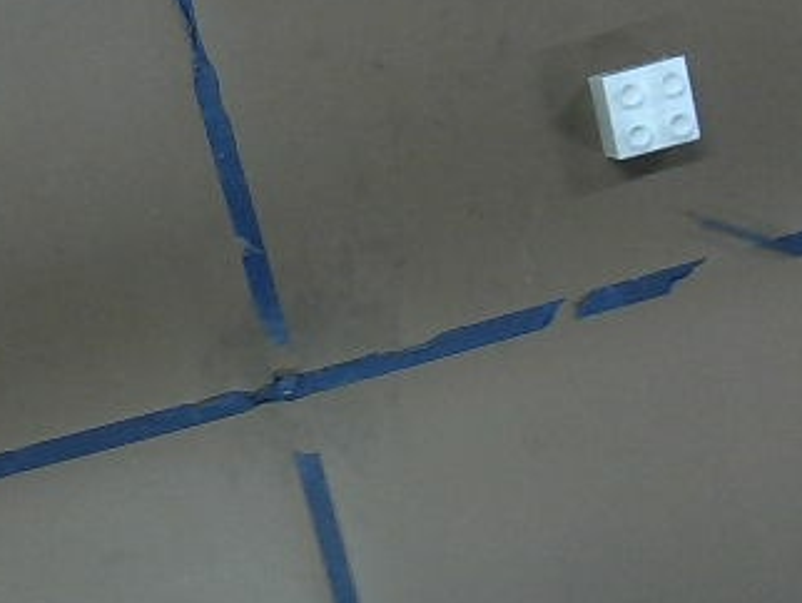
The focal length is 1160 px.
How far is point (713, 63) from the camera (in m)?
0.45
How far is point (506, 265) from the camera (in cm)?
46.2
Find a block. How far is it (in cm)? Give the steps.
Pixel: (646, 113)
Endpoints: (599, 119), (691, 98)
Apparent size = √((691 - 599)² + (119 - 98)²) = 94 px
Physical size ≈ 3.5 cm
Depth = focal length × physical size / apparent size = 1160 × 3.5 / 94 = 43.2 cm
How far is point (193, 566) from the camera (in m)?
0.48
